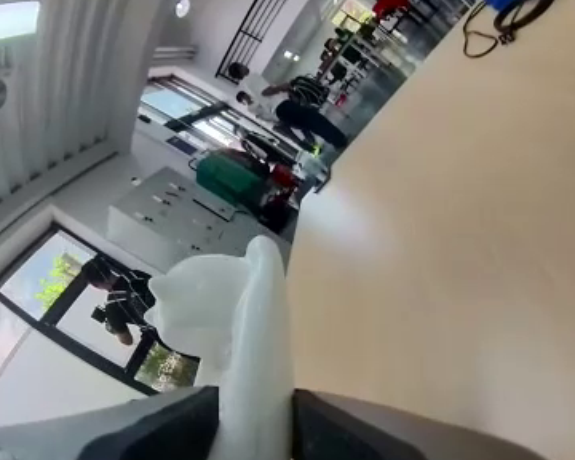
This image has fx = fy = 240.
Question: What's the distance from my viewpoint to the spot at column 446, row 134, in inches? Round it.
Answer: 14 in from the camera.

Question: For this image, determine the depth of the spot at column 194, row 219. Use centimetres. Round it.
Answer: Estimated at 200 cm.

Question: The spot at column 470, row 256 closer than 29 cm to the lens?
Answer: Yes.

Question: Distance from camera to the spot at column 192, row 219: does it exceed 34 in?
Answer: Yes.

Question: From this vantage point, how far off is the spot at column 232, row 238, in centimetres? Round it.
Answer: Depth: 211 cm.

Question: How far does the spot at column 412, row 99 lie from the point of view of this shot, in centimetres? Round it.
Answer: I'd say 57 cm.

